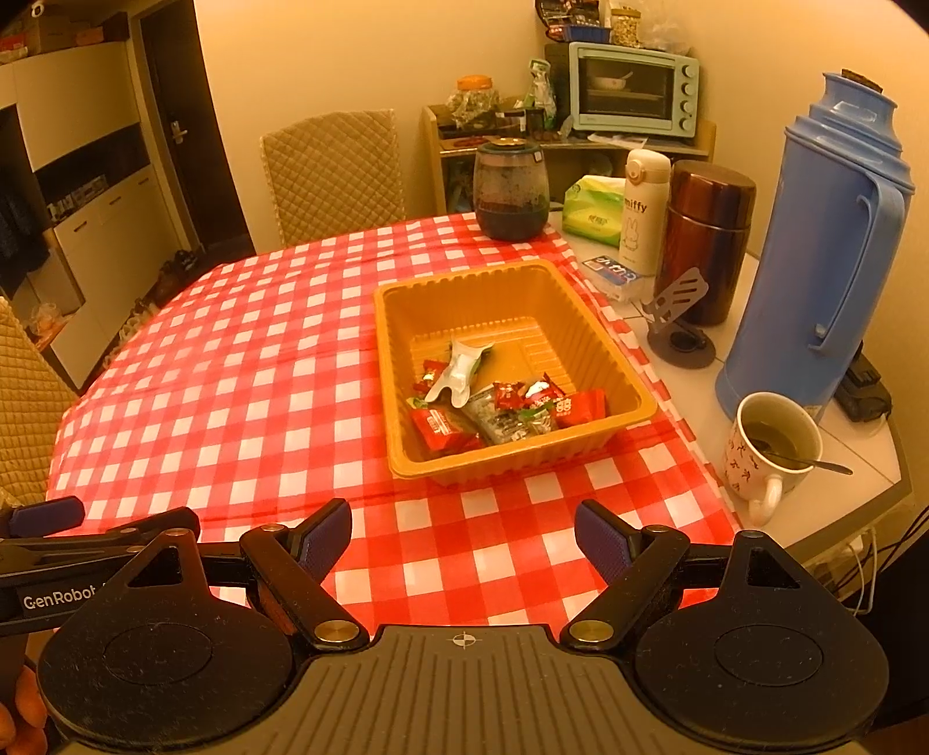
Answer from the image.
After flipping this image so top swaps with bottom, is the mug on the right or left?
Right.
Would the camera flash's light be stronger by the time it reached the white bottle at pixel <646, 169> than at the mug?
No.
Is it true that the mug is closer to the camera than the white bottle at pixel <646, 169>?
Yes.
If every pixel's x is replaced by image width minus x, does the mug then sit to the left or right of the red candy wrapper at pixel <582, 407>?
Left.
